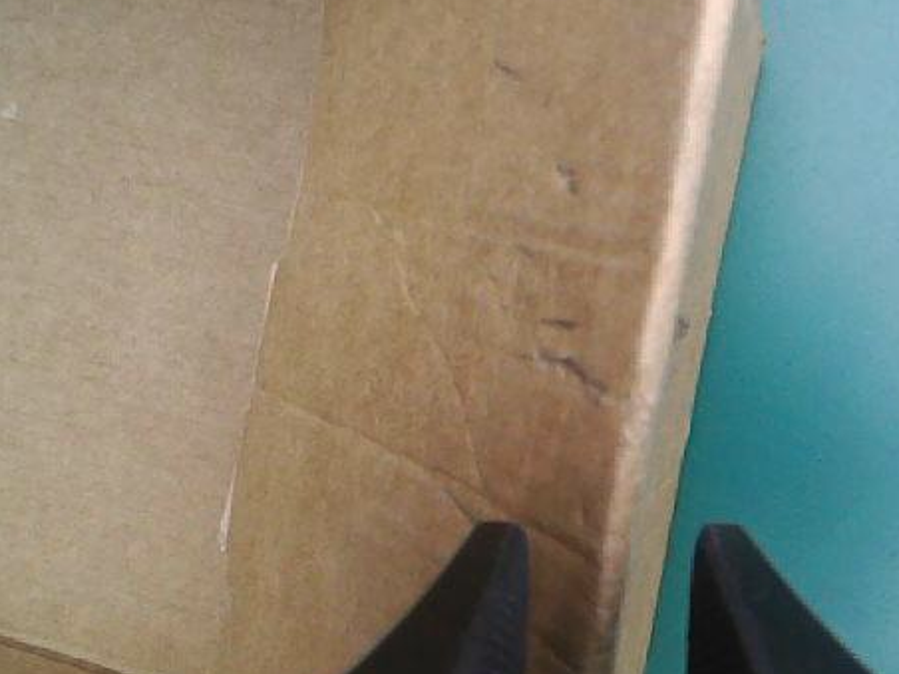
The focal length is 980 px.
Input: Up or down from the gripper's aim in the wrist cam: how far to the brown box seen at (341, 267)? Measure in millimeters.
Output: up: 23
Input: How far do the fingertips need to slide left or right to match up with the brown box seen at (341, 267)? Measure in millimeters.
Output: left: 47
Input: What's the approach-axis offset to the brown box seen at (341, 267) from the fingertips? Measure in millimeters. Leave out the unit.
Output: 65
